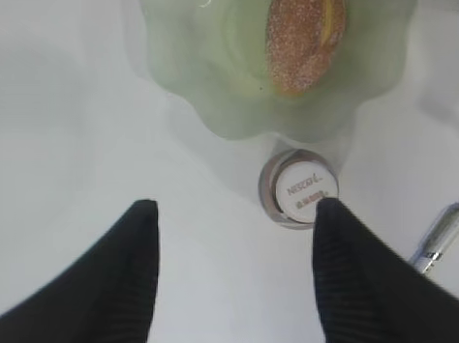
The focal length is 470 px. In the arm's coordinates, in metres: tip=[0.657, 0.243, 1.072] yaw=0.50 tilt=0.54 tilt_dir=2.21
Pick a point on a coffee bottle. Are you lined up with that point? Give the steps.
Coffee bottle: at (299, 187)
Going straight down, the gripper lands at: (256, 203)
Offset right in the image ≈ 0.025 m
Offset up in the image ≈ 0.012 m
Image right, in the arm's axes = (cos(yaw), sin(yaw)) = (cos(0.50), sin(0.50)) = (0.878, 0.479)
Image up, in the arm's axes = (-sin(yaw), cos(yaw)) = (-0.479, 0.878)
Move = offset right × image right + offset up × image up = 0.025 × (0.878, 0.479) + 0.012 × (-0.479, 0.878) = (0.016, 0.023) m
New position = tip + move = (0.657, 0.243) + (0.016, 0.023) = (0.673, 0.266) m
Distance to move = √(0.016² + 0.023²) = 0.028 m
Lined up (within 0.02 m)? 0.028 ≥ 0.02, so no
